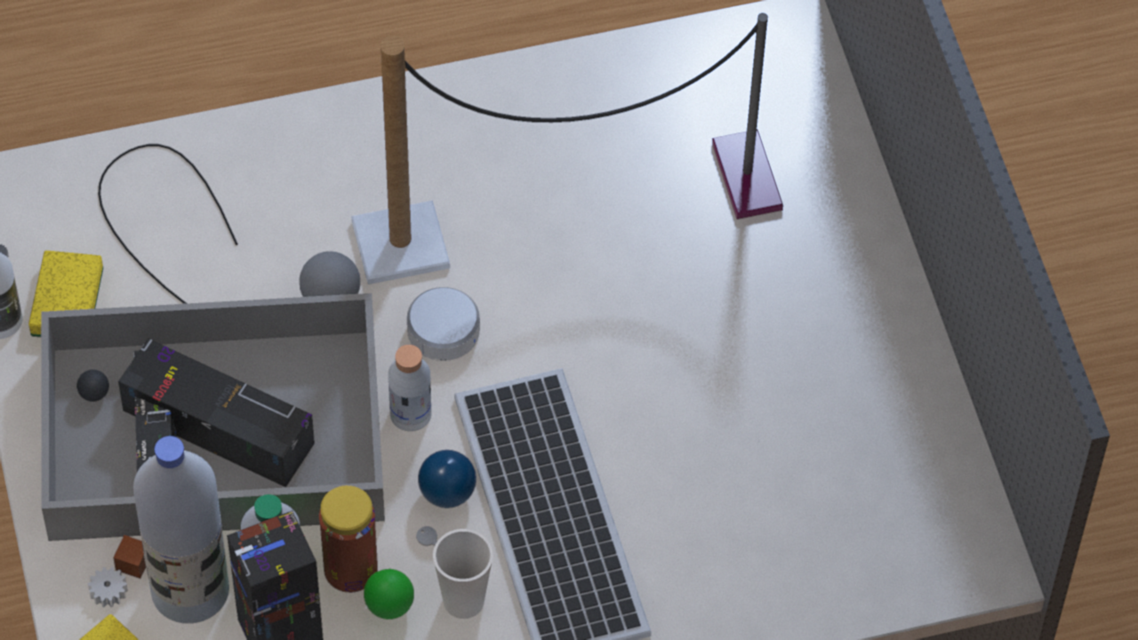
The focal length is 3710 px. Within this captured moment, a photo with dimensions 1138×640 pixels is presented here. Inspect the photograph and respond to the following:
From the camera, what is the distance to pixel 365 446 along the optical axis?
425.9cm

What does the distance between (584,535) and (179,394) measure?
488 mm

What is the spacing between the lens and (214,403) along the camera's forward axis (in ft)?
13.811

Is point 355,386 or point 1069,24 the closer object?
point 355,386

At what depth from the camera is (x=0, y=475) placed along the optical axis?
5.010 metres

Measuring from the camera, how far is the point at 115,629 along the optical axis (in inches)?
160.89

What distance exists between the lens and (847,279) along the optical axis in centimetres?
439.6

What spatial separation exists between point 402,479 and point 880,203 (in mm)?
684

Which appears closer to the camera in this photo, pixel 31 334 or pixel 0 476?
pixel 31 334

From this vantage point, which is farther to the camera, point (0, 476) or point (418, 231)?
point (0, 476)

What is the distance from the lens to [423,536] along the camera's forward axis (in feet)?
13.769

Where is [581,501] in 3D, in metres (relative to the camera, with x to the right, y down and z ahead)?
(0.015, 0.206, 4.212)

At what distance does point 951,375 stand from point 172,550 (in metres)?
0.951

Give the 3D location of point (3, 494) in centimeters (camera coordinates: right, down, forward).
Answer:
(-76.1, 23.5, 499.4)

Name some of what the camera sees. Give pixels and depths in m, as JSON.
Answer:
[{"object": "box", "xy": [220, 412], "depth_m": 4.203}, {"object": "bottle", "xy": [181, 533], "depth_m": 3.964}]

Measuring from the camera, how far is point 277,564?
395.7 centimetres

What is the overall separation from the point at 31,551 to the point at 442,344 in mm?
527

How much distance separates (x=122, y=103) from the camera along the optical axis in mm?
5342
